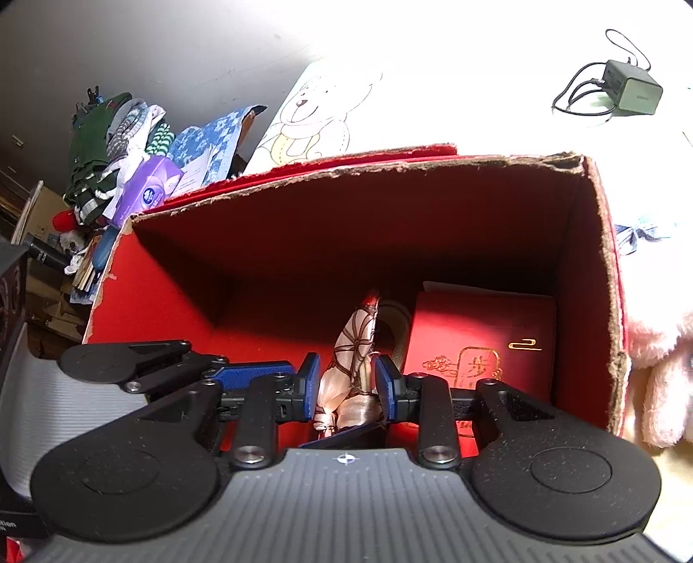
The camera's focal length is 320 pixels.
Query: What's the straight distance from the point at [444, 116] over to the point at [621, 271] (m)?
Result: 0.291 meters
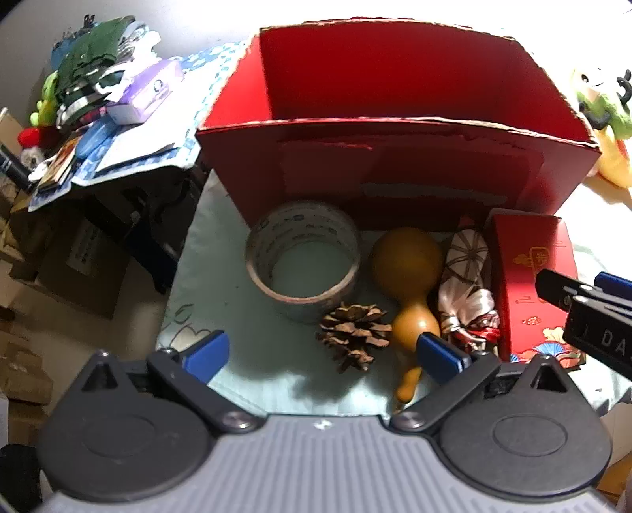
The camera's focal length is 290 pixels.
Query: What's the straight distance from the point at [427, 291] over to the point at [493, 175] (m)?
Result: 0.099 meters
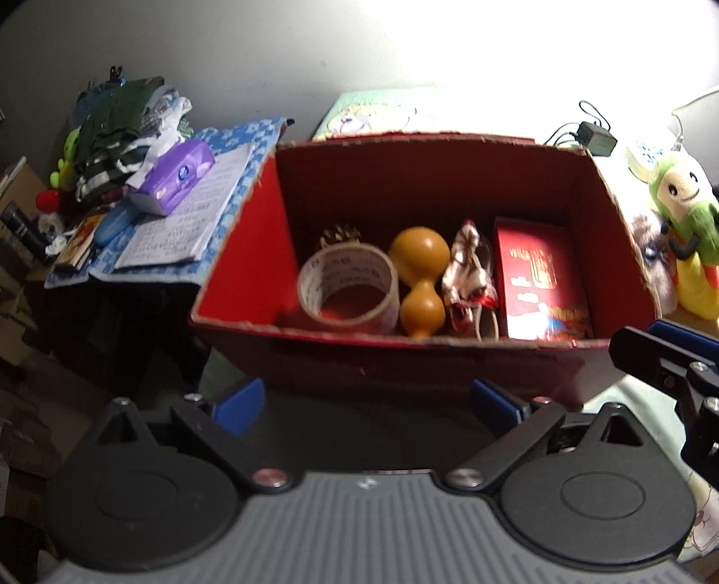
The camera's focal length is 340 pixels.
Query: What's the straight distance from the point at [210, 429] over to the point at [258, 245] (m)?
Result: 0.217 meters
